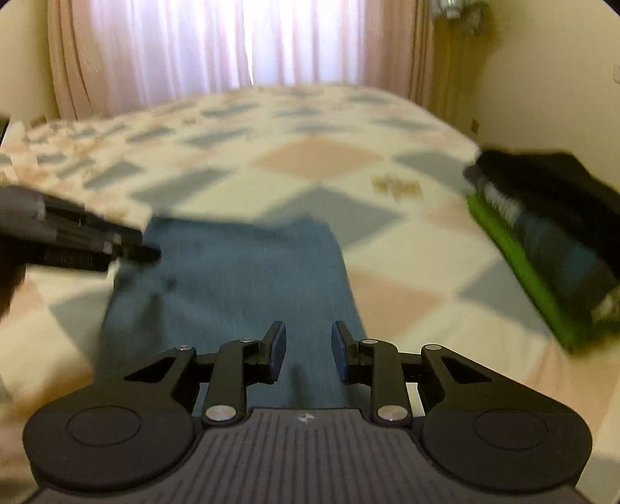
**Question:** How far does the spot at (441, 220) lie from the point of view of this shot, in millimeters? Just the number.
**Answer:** 384

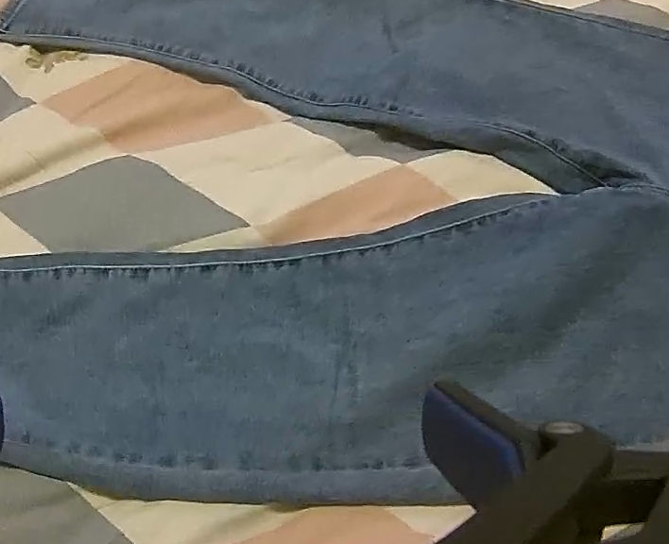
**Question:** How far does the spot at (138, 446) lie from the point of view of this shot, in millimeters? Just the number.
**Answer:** 471

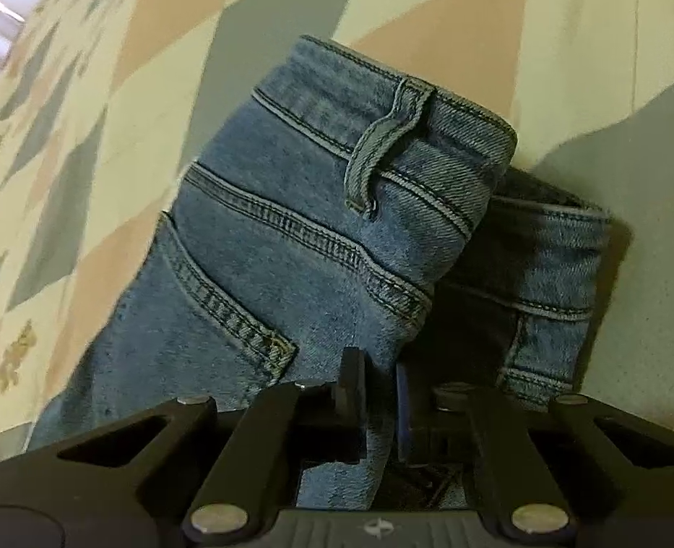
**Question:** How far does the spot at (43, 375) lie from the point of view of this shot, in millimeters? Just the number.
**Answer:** 414

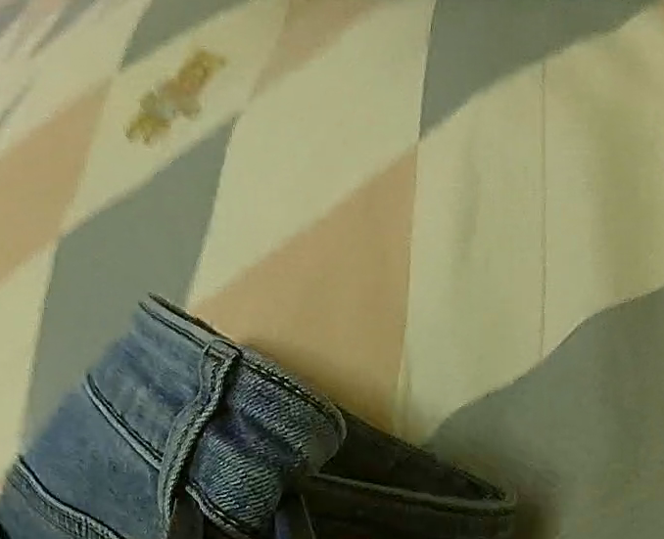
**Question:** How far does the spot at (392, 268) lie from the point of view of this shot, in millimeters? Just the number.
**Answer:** 308

